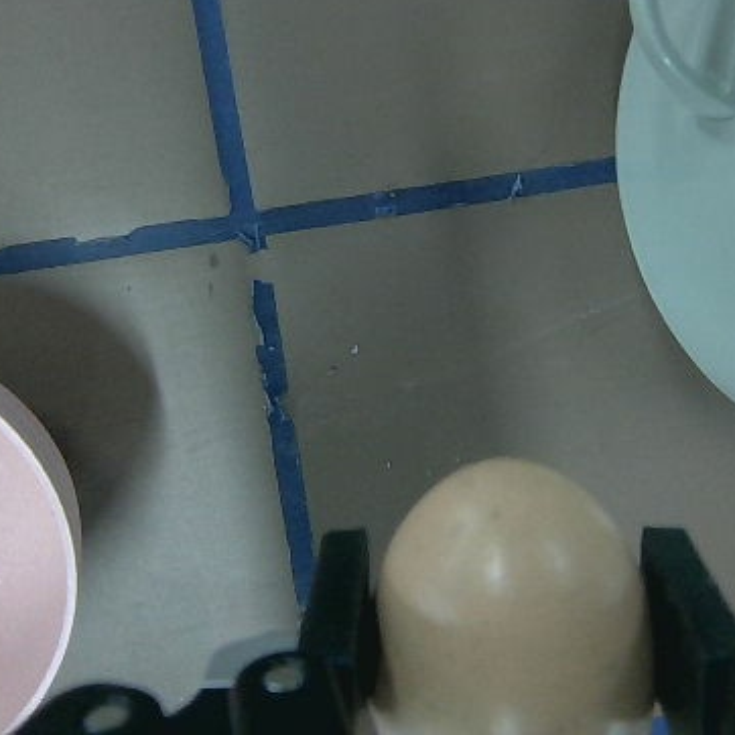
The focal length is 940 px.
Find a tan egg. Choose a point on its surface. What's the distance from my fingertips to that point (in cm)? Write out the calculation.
Where the fingertips would meet: pixel (502, 587), depth ≈ 16.0 cm
Tan egg: pixel (512, 604), depth ≈ 13.9 cm
Forward = object depth − fingertip depth = 13.9 − 16.0 = -2.1 cm
Right of the fingertips ≈ 0.0 cm
Down from the fingertips ≈ -0.5 cm
Total distance = √(forward² + right² + down²) = √((-2.1)² + 0.0² + (-0.5)²) = 2.2 cm
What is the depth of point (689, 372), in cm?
38.0
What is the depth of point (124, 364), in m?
0.35
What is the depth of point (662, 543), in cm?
14.9
